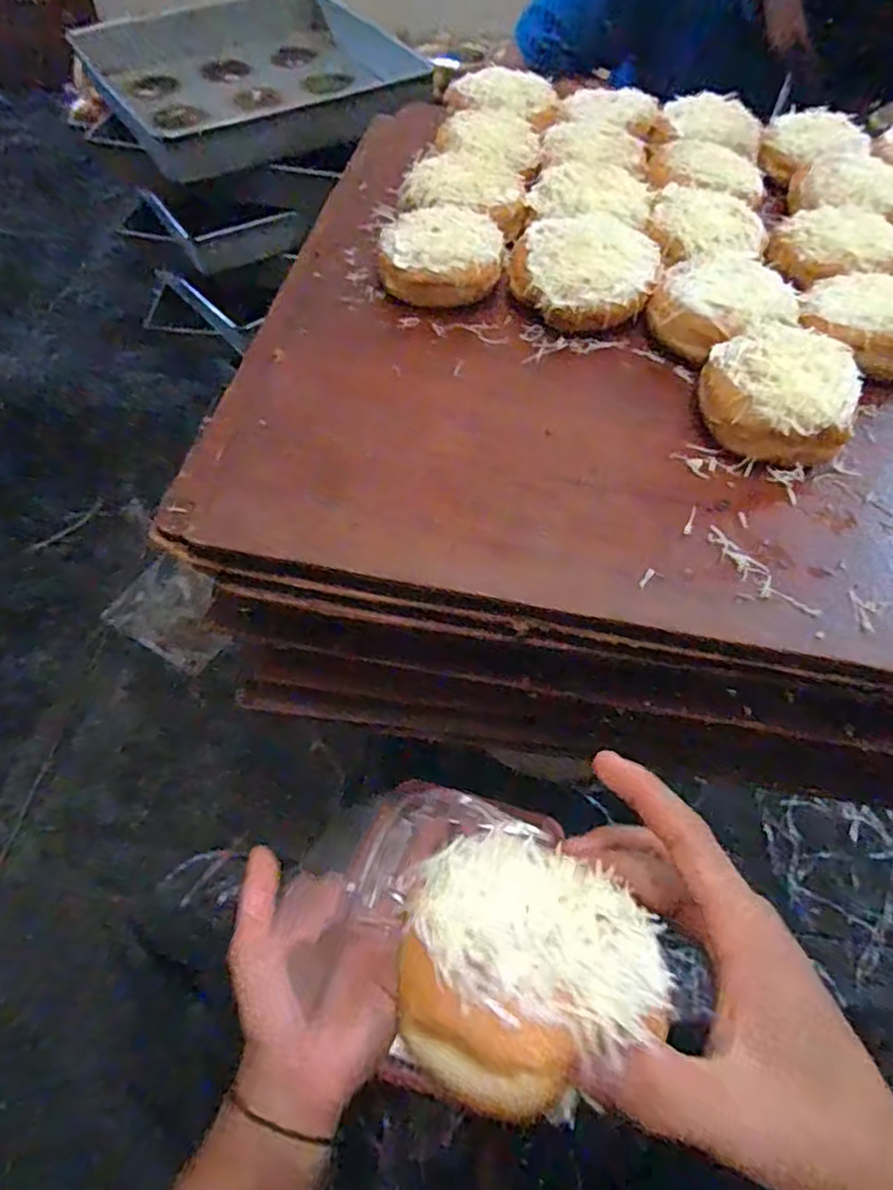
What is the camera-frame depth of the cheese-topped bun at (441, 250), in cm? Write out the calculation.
Opposite edges: (376, 254), (505, 254)
True size parallel to the image plane ≈ 9.0 cm
Apparent size = 505 - 376 = 129 px
Focal length ≈ 670 px
Distance from the camera = focal length · true size / apparent size = 670 · 9.0 / 129 = 46.7 cm
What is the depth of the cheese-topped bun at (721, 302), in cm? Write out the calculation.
Opposite edges: (650, 334), (781, 276)
True size parallel to the image plane ≈ 9.5 cm
Apparent size = √((781 - 650)² + (334 - 276)²) = 143 px
Distance from the camera = focal length · true size / apparent size = 670 · 9.5 / 143 = 44.5 cm
